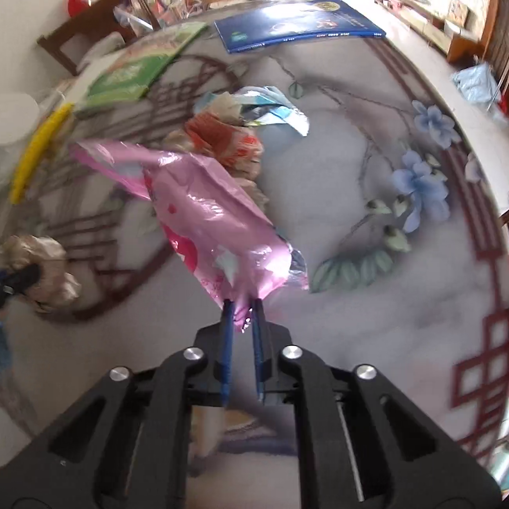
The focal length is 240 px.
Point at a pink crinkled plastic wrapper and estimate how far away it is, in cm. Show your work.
Location: (205, 219)
Edge pixels: (167, 238), (231, 176)
Apparent size = sqrt((231 - 167)^2 + (238 - 176)^2) = 89 px
Real size: about 4.5 cm
Distance = focal length * real size / apparent size = 240 * 4.5 / 89 = 12.1 cm
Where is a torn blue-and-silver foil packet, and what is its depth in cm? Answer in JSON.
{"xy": [280, 111], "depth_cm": 16.5}
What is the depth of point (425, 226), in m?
0.140
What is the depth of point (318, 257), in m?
0.154
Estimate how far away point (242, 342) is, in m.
0.149
